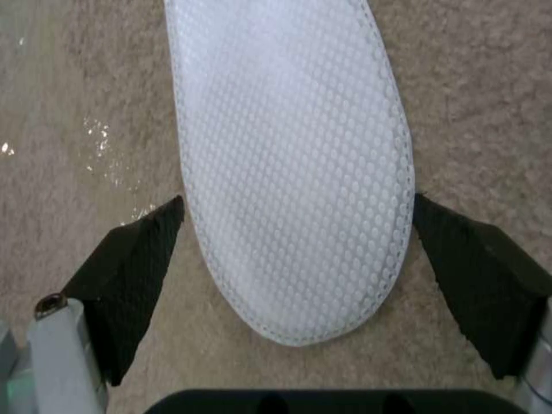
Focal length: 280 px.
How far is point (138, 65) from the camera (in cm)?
18.2
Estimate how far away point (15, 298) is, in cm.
23.2
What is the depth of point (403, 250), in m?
0.117
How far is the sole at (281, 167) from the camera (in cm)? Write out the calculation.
Physical size ≈ 11.6 cm
Edge pixels: (183, 178), (412, 154)
Size in pixels = √((412 − 183)² + (178 − 154)²) = 230 px
Distance = focal length × physical size ÷ size in pixels = 280 × 11.6 ÷ 230 = 14.1 cm
